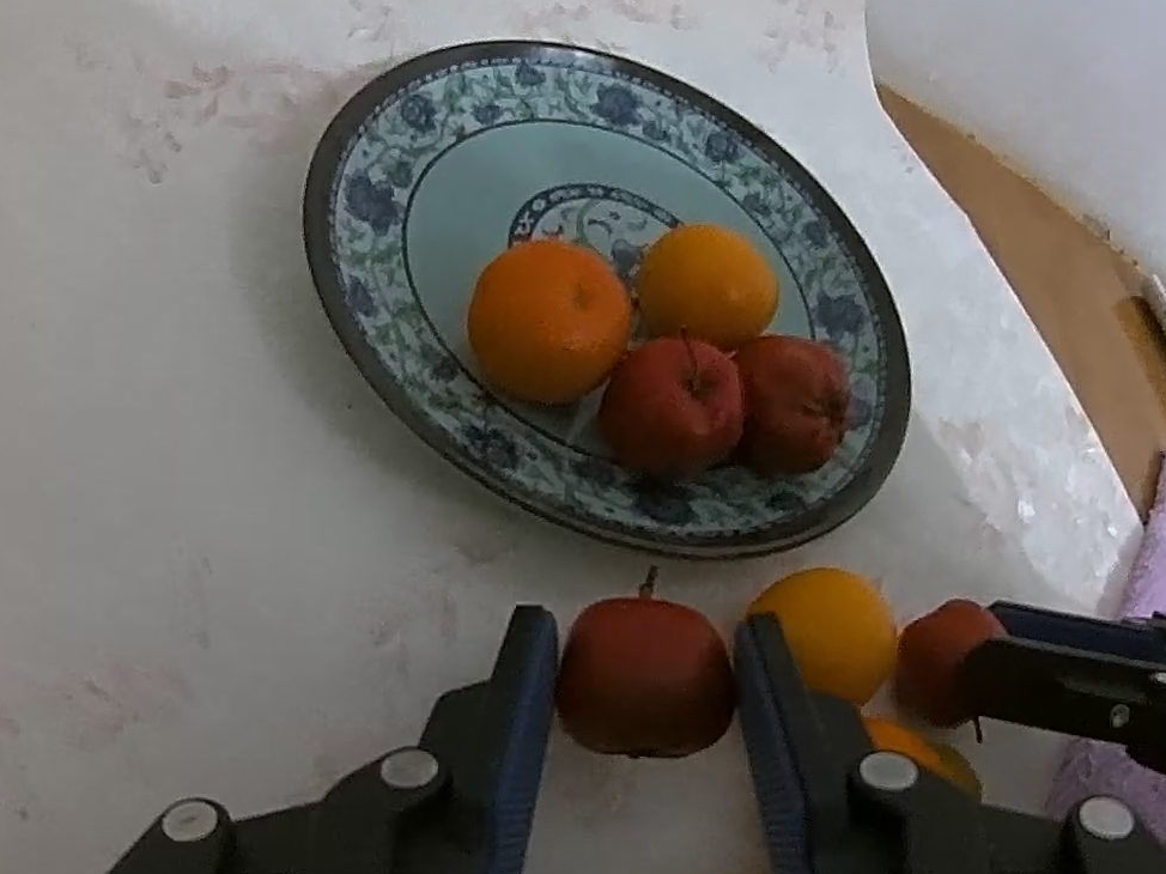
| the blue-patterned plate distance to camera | 20 centimetres. |
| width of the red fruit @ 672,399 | 3 centimetres. |
